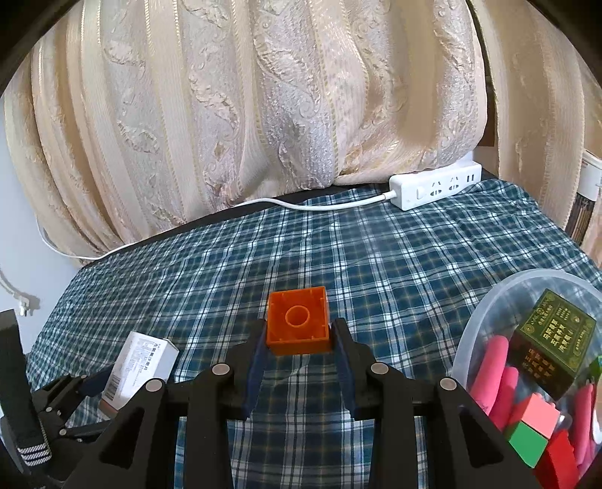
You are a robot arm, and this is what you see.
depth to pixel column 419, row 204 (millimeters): 294
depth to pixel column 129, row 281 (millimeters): 343
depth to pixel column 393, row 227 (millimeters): 274
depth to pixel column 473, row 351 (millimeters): 106
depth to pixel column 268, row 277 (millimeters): 258
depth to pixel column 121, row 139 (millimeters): 290
